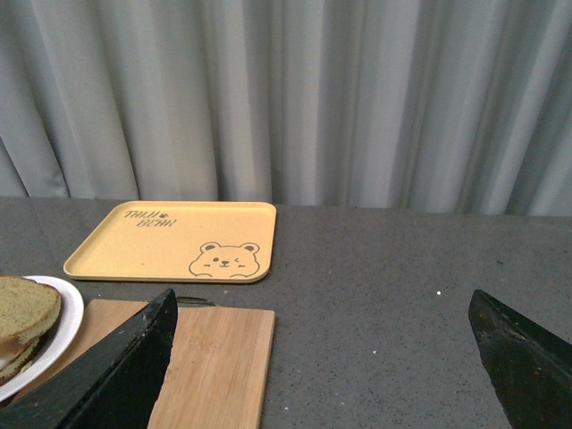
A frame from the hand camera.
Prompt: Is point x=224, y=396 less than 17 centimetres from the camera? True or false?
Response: False

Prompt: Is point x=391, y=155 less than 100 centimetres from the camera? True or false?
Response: True

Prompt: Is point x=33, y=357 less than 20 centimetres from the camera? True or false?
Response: False

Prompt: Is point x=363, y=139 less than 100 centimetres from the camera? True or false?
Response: True

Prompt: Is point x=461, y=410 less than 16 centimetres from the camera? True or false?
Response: False

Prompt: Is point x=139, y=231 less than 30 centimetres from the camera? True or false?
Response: False

